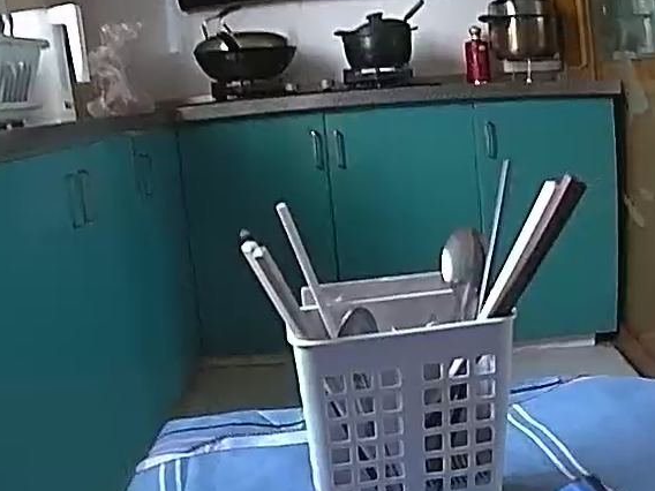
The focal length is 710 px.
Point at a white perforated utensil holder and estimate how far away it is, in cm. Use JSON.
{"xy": [401, 410], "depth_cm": 44.2}
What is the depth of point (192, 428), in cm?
66.2
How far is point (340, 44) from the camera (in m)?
2.305
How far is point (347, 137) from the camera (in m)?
1.932
